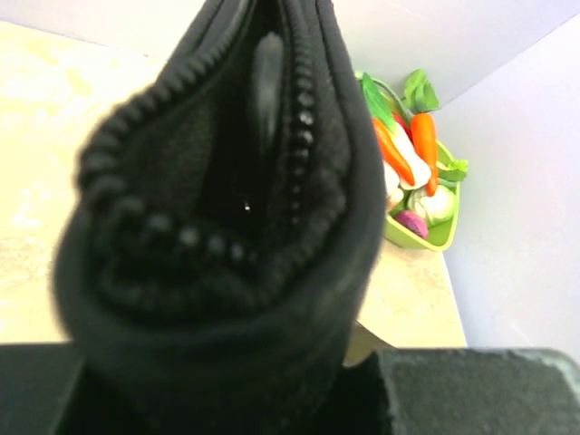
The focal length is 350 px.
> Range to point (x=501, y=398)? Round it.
3 cm
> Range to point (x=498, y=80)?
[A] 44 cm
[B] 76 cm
B
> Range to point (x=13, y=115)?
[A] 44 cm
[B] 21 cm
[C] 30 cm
A
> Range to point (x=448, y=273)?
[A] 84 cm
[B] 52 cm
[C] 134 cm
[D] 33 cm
A
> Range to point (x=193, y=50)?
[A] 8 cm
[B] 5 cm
A
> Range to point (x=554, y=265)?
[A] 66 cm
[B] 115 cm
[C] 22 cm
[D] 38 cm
A
